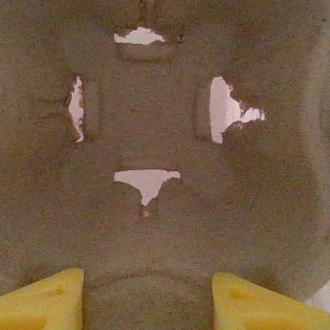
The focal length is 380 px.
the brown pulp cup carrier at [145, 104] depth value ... 121 millimeters
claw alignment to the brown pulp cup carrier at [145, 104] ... 1 millimeter left / 32 millimeters up
